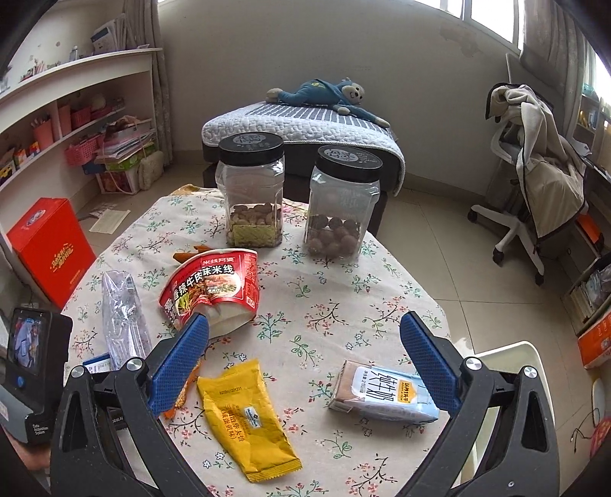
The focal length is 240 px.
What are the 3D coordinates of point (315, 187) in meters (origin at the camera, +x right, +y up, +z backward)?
(0.012, 0.081, -0.299)

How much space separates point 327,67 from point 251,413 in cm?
118.8

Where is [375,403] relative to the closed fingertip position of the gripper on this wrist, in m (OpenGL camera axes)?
(0.066, -0.109, -0.054)

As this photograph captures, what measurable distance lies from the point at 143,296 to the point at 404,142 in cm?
121.6

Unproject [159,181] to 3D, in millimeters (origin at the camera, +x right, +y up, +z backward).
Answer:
(-781, 369, -1047)

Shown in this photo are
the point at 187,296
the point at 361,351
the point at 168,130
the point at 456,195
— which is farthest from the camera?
the point at 456,195

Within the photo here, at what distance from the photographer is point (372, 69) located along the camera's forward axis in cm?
80.8

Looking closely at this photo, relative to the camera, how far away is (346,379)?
20.4 centimetres

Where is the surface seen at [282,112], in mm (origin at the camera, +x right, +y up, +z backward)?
(-69, 412, -621)

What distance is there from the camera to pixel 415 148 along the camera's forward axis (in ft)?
3.42

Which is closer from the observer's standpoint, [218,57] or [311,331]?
[311,331]

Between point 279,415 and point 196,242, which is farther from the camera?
point 196,242

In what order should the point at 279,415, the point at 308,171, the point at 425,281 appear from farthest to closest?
the point at 425,281 > the point at 308,171 > the point at 279,415

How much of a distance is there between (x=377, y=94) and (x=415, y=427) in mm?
1181

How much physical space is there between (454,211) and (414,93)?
644 mm

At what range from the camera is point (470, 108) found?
82.1cm

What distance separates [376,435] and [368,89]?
1.19 m

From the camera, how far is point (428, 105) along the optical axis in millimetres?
876

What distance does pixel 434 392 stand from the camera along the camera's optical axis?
0.226 ft

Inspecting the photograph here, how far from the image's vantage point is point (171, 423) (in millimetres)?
168

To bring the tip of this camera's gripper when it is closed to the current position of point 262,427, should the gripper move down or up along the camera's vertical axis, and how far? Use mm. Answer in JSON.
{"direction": "down", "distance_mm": 131}

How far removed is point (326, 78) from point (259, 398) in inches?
45.58

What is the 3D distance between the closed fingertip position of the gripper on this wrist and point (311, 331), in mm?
161

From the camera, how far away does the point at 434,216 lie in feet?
3.31

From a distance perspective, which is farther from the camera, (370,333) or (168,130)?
(168,130)

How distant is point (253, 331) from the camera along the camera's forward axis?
0.883 ft

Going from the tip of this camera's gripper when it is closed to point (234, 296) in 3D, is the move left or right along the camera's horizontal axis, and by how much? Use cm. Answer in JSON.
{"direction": "left", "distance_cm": 7.5}
